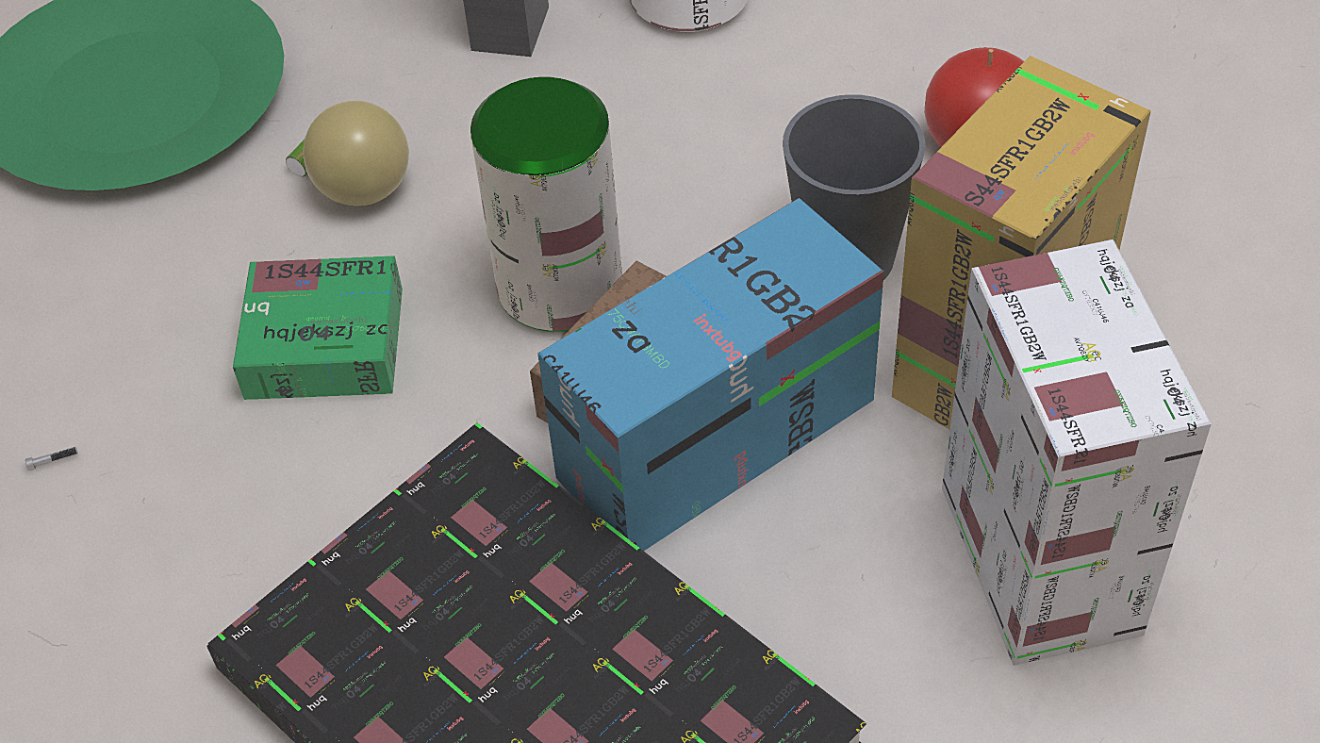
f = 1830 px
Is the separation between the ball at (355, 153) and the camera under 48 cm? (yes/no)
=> No.
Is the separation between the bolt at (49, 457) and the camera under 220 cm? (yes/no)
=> Yes.
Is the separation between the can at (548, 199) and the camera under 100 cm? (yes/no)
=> Yes.
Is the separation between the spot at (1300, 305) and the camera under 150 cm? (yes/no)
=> Yes.
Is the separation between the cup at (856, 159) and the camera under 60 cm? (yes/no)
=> No.
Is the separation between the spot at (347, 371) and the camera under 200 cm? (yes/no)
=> Yes.
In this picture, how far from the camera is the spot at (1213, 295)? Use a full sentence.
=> The spot at (1213, 295) lies at roughly 94.3 cm from the camera.
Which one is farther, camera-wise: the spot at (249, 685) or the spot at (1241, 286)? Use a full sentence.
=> Measured from the camera, the farther of the spot at (249, 685) and the spot at (1241, 286) is the spot at (1241, 286).
